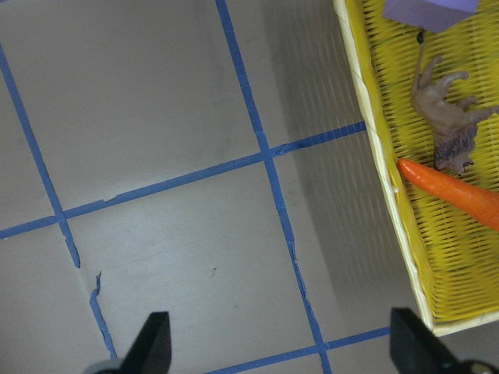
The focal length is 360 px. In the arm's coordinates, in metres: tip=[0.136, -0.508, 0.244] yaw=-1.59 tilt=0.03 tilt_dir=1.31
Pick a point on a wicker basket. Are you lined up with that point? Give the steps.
Wicker basket: at (449, 251)
Going straight down, the gripper lands at: (269, 219)
Gap right in the image ≈ 0.192 m
Gap up in the image ≈ -0.037 m
Image right, in the arm's axes = (cos(yaw), sin(yaw)) = (cos(-1.59), sin(-1.59)) = (-0.019, -1.000)
Image up, in the arm's axes = (-sin(yaw), cos(yaw)) = (1.000, -0.019)
Move = gap right × image right + gap up × image up = 0.192 × (-0.019, -1.000) + (-0.037) × (1.000, -0.019) = (-0.041, -0.191) m
Goal = tip + move = (0.136, -0.508) + (-0.041, -0.191) = (0.095, -0.699) m
Length of the move = √((-0.041)² + (-0.191)²) = 0.195 m
Lined up (within 0.02 m)? 0.195 ≥ 0.02, so no
